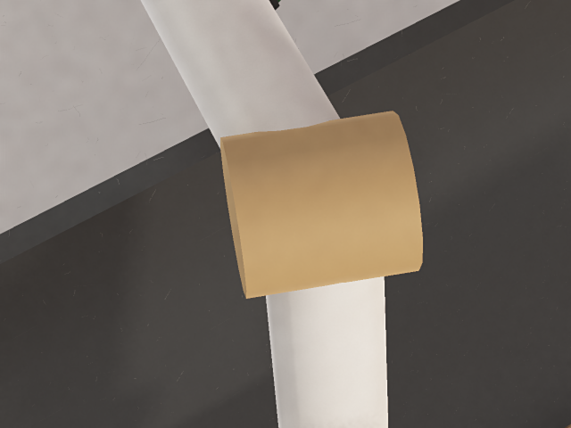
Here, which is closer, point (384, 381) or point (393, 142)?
point (393, 142)

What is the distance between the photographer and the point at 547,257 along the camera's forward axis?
5.843 ft

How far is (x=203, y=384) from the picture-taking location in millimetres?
1576

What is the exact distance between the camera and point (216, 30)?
104.0 centimetres

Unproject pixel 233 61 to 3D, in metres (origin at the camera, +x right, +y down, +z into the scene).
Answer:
(-0.029, -0.084, 1.024)

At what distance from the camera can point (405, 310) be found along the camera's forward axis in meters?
1.692

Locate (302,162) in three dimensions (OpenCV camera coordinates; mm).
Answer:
(8, -26, 959)

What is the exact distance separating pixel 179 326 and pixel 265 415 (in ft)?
0.924

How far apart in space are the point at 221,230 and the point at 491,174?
0.947 feet

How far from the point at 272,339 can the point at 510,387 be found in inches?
40.39

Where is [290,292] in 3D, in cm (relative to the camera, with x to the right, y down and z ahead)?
(0.3, 4.2, 100.4)

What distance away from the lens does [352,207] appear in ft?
3.130

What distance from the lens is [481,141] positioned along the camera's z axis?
4.870 ft

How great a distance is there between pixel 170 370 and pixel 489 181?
0.307 metres

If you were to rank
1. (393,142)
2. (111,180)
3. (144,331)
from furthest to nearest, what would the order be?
(144,331) → (111,180) → (393,142)

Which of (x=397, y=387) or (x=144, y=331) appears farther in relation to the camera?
(x=397, y=387)

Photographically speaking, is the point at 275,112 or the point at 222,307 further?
the point at 222,307

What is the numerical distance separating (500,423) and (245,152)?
1.235 metres

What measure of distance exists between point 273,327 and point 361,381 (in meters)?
0.060

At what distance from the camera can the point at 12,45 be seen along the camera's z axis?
2.623 m

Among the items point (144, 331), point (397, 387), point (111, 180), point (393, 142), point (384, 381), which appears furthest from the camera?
point (397, 387)

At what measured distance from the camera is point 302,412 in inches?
42.55

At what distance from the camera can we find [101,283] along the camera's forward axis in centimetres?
132.7
